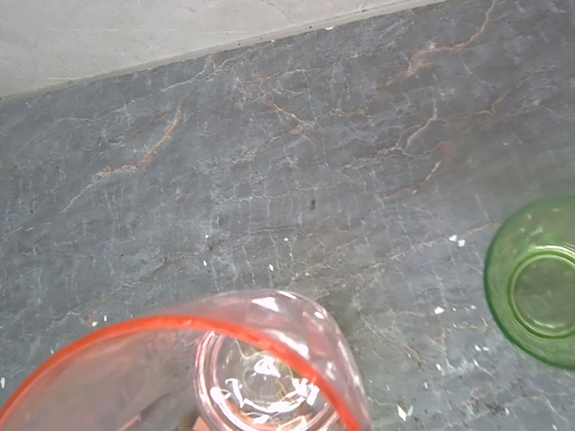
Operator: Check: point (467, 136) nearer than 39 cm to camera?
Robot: yes
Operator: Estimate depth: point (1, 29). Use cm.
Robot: about 53.1 cm
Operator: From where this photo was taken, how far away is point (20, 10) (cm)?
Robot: about 49.6 cm
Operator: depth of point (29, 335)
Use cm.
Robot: about 50.2 cm
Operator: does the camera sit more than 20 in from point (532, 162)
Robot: no
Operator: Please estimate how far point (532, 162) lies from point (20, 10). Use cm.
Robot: about 53.0 cm
